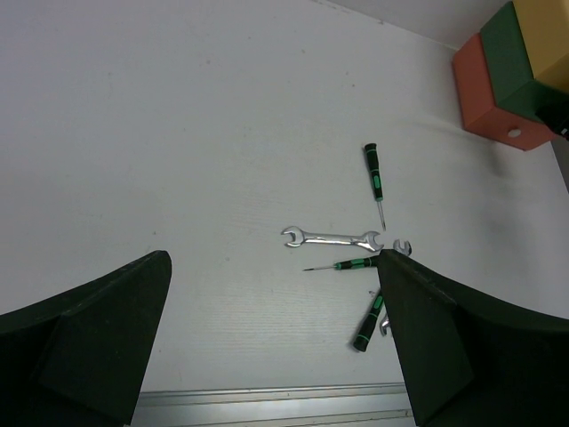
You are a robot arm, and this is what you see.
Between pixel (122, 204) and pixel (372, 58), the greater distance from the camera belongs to pixel (372, 58).
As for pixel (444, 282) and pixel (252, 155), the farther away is pixel (252, 155).
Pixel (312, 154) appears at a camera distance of 524 millimetres.
